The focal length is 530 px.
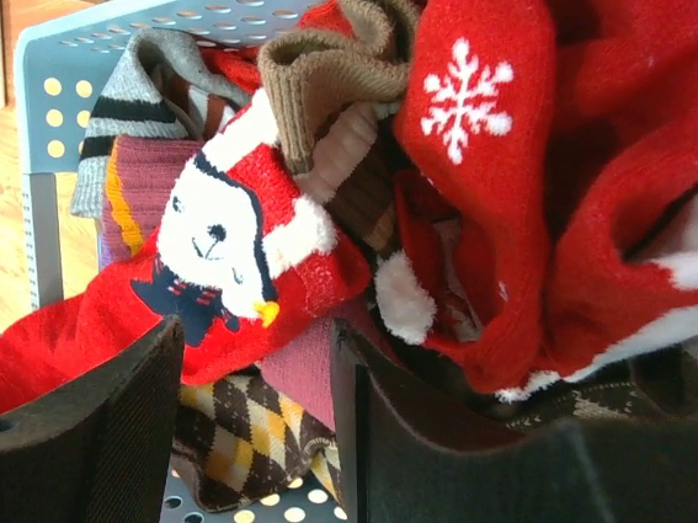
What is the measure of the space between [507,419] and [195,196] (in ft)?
0.386

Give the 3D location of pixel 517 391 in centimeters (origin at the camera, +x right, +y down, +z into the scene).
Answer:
(4.9, 3.8, 16.2)

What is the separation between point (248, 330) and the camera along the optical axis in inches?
7.00

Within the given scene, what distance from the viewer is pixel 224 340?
0.627 ft

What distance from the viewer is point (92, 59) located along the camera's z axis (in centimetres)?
24.3

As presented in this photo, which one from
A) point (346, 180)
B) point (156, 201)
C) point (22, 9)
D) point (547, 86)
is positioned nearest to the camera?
point (547, 86)

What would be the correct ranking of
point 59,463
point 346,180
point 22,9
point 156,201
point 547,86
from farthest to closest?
1. point 22,9
2. point 156,201
3. point 346,180
4. point 547,86
5. point 59,463

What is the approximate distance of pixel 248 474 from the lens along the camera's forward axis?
235mm

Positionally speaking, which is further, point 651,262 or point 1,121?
point 1,121

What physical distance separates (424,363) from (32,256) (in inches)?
7.89

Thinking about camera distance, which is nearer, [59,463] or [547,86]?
[59,463]

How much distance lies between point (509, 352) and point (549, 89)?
60mm

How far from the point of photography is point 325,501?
0.761ft

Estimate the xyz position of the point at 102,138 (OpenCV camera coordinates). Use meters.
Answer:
(-0.113, -0.057, 0.231)

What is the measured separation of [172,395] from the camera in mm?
127

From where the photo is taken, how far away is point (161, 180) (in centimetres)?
19.8

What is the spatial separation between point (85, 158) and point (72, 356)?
0.094 metres

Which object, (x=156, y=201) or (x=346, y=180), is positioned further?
(x=156, y=201)

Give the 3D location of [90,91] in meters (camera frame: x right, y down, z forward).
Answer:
(-0.130, -0.086, 0.252)

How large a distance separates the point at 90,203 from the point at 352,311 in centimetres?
14.7

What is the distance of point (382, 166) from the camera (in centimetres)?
15.9

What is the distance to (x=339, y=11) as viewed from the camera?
0.147 metres

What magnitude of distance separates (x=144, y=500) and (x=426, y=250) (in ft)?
0.333
